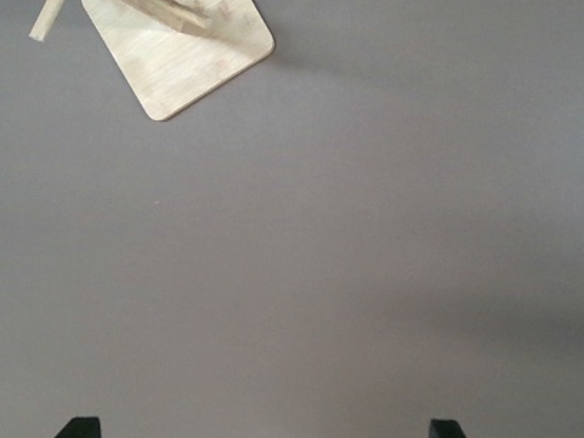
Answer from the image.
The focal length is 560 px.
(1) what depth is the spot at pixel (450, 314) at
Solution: 61.8 cm
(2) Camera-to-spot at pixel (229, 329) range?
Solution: 65.2 cm
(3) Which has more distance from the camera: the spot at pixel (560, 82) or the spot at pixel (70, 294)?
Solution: the spot at pixel (70, 294)
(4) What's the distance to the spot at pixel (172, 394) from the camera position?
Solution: 67.2 cm
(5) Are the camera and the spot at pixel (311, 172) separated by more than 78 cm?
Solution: no
